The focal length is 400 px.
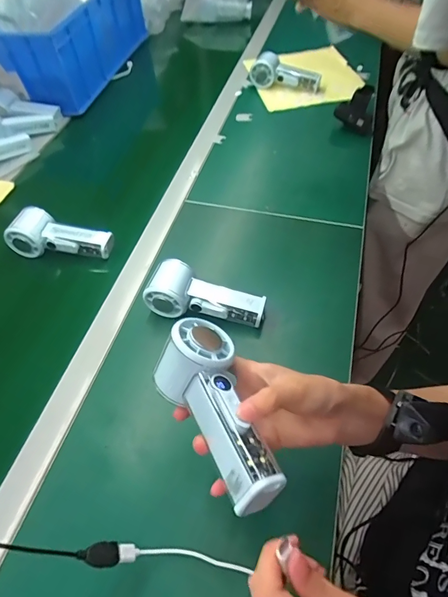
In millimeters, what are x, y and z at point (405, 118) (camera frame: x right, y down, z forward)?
(294, -291, 642)

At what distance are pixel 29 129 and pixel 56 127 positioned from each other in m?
0.063

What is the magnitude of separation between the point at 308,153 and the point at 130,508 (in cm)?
70.8

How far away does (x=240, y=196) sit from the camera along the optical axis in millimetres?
930

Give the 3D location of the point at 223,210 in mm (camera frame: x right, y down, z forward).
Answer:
(0, -150, 676)

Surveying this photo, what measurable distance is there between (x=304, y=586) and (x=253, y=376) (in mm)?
150

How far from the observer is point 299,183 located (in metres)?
0.884

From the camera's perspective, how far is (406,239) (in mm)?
777

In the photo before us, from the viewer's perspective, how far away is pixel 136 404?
46.5cm

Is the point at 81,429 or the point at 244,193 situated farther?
the point at 244,193

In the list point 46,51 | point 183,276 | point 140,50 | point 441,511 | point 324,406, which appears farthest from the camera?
point 140,50

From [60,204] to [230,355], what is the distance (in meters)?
0.988

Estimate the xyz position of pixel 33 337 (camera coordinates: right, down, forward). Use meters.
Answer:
(-0.404, 0.082, 0.842)

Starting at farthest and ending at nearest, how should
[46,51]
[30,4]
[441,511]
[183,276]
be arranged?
[30,4] → [46,51] → [183,276] → [441,511]

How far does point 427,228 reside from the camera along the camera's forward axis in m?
0.744

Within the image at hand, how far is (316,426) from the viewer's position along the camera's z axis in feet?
1.063

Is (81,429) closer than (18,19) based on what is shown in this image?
Yes

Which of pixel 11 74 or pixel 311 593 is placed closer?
pixel 311 593

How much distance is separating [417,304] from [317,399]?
0.726m

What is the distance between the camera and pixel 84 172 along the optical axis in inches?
44.11

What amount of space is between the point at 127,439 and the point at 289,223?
1.362 ft

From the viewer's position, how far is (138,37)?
3.757 feet

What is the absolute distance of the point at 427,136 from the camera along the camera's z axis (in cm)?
64.0
